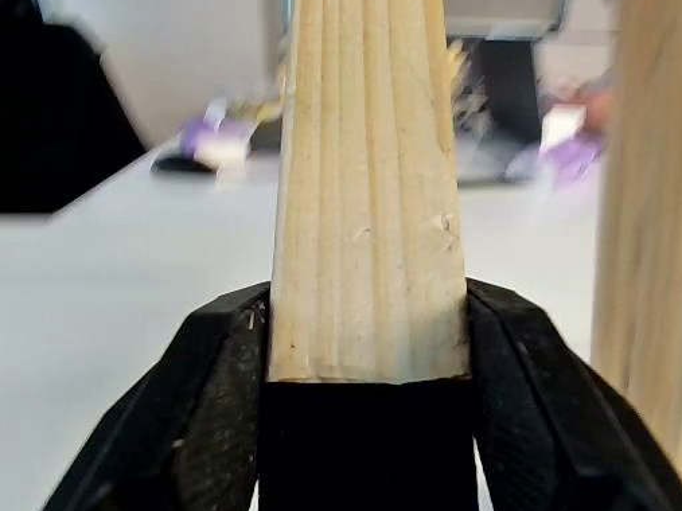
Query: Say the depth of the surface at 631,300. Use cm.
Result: 11.3
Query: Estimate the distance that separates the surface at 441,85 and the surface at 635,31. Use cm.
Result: 4.7
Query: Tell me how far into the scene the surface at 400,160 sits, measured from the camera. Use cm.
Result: 9.8
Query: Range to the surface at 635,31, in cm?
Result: 9.6
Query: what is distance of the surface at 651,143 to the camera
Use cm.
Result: 9.7
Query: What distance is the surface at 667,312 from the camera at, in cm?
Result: 10.2
